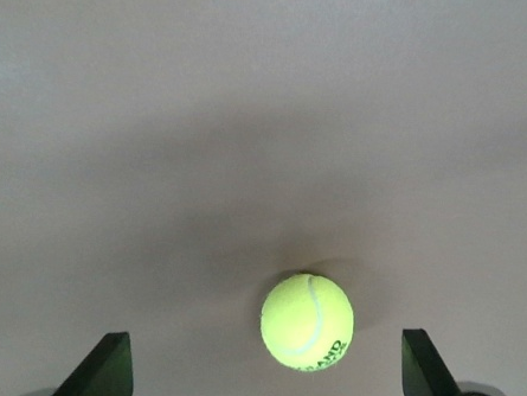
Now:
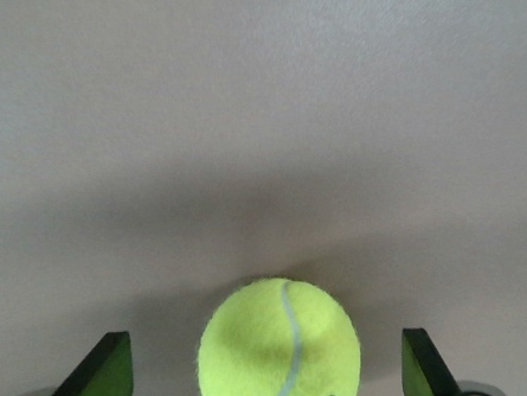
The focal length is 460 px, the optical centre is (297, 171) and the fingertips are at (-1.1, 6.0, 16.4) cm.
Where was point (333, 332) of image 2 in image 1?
[341, 319]
